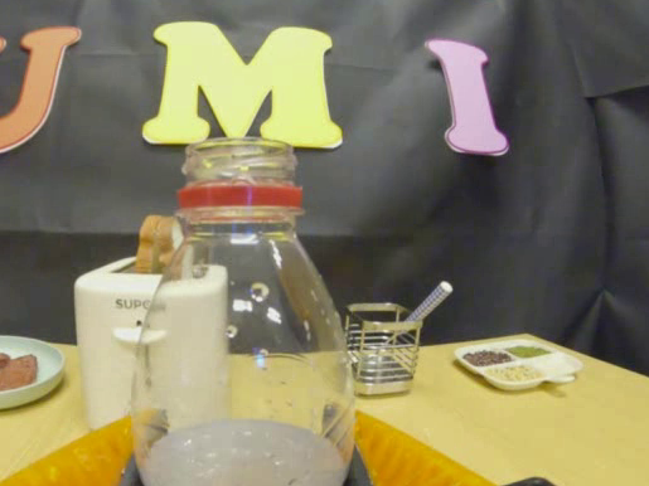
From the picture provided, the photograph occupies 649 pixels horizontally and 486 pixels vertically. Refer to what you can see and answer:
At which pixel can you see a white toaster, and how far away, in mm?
(112,356), 282 mm

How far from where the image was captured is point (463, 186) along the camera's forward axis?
0.756m

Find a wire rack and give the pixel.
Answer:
[379,348]

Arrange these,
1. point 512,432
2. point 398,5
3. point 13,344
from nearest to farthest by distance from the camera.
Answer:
point 512,432 → point 13,344 → point 398,5

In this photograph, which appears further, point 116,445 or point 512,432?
point 512,432

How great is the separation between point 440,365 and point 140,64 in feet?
2.400

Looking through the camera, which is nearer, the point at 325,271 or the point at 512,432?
the point at 512,432

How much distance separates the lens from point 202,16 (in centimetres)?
65.3

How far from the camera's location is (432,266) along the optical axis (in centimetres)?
73.9

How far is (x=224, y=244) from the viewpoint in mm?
93

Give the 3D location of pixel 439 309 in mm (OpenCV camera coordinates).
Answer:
(218, 138, 745)

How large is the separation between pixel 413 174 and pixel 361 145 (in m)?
0.111

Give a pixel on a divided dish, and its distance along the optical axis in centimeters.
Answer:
(519, 361), 47.9 centimeters

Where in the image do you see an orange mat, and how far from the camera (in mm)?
[69, 474], 77 mm

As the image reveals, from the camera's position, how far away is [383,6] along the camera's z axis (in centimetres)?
75.4

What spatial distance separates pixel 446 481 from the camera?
8.8 cm

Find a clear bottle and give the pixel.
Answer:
(241, 389)

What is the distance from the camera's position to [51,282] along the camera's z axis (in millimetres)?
561

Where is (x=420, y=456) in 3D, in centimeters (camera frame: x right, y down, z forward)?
(3.1, 6.9, 10.2)

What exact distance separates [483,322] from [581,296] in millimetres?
324

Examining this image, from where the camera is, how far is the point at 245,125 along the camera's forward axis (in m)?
0.657

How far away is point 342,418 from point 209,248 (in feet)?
0.190
